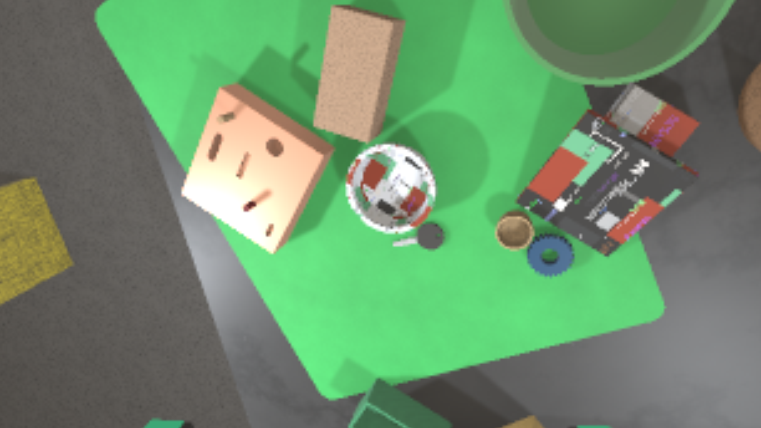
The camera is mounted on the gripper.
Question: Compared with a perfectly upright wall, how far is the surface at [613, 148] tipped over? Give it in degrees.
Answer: About 71°

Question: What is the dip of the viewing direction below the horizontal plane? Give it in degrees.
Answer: About 64°

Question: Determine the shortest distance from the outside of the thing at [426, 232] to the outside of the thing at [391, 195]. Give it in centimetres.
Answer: About 1 cm

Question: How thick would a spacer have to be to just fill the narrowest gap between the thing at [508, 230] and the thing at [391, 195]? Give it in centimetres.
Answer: About 6 cm

